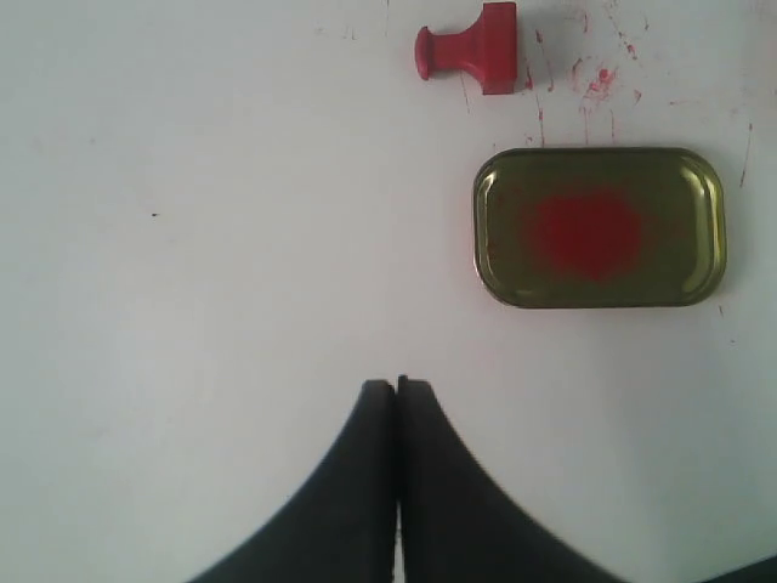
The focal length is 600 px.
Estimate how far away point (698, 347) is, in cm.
32.0
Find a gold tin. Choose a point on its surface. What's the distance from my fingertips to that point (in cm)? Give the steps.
Where the fingertips would meet: at (395, 423), depth ≈ 12.0 cm
Gold tin: at (591, 227), depth ≈ 32.3 cm
Forward = object depth - fingertip depth = 32.3 - 12.0 = 20.3 cm
Right of the fingertips ≈ 10.9 cm
Down from the fingertips ≈ -5.2 cm
Distance = √(forward² + right² + down²) = √(20.3² + 10.9² + (-5.2)²) = 23.6 cm
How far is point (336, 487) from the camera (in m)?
0.08
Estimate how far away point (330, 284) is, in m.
0.31
